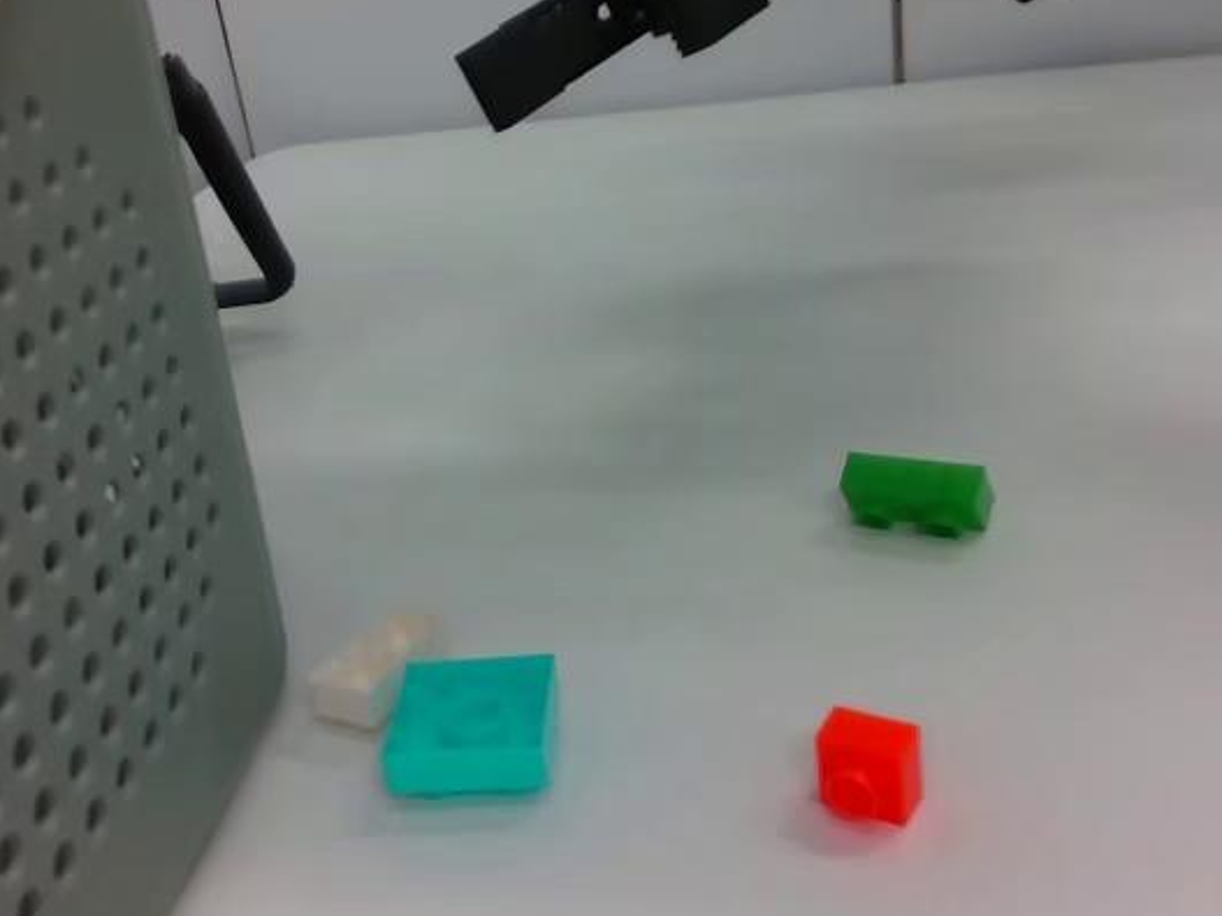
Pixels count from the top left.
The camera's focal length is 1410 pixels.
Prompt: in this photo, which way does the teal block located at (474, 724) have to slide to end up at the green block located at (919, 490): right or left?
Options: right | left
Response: right

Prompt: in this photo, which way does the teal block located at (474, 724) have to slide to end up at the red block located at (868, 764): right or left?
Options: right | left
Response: right

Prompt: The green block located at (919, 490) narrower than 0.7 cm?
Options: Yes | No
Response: No

